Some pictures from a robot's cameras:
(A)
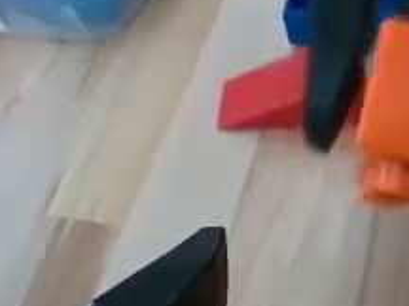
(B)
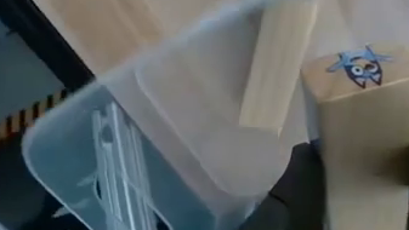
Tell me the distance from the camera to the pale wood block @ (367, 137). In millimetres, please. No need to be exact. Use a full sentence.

In camera coordinates, the pale wood block @ (367, 137) has a depth of 89 millimeters.

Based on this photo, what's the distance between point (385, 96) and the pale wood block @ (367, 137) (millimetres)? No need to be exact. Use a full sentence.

The Euclidean distance from point (385, 96) to the pale wood block @ (367, 137) measures 12 millimeters.

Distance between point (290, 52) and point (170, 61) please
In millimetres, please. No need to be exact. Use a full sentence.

The Euclidean distance from point (290, 52) to point (170, 61) measures 68 millimeters.

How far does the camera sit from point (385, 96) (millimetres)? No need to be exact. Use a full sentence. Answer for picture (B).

As far as I can tell, point (385, 96) is 82 millimeters from the camera.

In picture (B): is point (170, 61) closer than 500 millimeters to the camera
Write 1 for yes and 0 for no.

1

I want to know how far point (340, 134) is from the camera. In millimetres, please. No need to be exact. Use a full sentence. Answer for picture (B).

The camera depth at point (340, 134) is 89 millimeters.

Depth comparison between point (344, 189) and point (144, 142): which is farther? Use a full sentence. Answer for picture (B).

Of point (344, 189) and point (144, 142), the one with the larger depth is point (144, 142).

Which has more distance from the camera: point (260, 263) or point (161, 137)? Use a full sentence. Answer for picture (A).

Of point (161, 137) and point (260, 263), the one with the larger depth is point (161, 137).

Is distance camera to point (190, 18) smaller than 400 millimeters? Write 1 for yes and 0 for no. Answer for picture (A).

1

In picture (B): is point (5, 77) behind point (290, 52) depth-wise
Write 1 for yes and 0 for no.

1

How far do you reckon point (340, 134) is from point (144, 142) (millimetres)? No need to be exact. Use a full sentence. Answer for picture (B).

The real-world distance between point (340, 134) and point (144, 142) is approximately 180 millimeters.

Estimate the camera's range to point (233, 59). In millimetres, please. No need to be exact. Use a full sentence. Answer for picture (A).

The camera depth at point (233, 59) is 293 millimeters.

